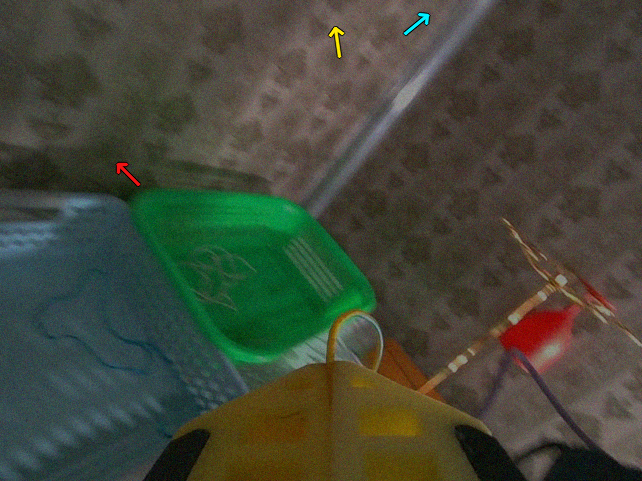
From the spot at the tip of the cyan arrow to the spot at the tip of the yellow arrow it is 21.8 cm.
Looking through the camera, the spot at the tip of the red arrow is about 55.8 cm away.
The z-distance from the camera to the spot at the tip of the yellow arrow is 61.0 cm.
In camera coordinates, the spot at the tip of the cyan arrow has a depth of 71.4 cm.
